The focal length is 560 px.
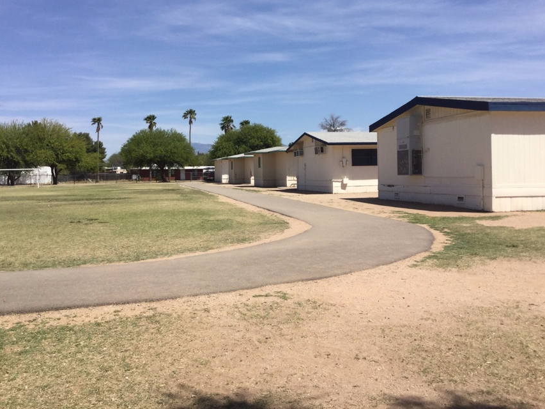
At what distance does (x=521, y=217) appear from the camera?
16.3m

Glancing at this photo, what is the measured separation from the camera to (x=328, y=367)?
4744 mm

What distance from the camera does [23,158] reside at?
7426cm

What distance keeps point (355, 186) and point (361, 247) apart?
2275 cm

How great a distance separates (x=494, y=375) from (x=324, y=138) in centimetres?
2957

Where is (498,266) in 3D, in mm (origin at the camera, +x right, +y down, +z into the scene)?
(3557, 983, 8897)

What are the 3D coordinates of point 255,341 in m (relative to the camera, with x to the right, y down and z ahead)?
(-0.16, 1.33, 5.42)

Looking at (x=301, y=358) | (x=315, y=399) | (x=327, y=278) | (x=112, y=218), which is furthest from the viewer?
(x=112, y=218)

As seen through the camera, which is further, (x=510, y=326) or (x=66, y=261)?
(x=66, y=261)

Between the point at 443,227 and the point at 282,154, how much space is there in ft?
112

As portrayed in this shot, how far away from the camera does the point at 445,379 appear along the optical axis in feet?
14.7

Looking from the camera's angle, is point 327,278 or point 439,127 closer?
point 327,278

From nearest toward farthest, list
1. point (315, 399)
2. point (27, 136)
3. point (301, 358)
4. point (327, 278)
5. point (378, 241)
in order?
point (315, 399) → point (301, 358) → point (327, 278) → point (378, 241) → point (27, 136)

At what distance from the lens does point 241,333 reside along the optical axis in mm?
5675

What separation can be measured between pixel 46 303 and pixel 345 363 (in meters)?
3.99

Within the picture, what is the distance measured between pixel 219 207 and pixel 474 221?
11804 mm

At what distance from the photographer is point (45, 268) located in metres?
9.44

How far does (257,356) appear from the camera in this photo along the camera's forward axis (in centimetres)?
500

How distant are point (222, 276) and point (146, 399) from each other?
14.4ft

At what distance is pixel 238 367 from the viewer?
4.76 meters

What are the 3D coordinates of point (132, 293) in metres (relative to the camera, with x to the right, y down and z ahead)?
(-1.85, 1.18, 7.35)

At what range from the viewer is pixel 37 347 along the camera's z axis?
17.2 feet

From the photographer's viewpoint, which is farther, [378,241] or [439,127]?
[439,127]
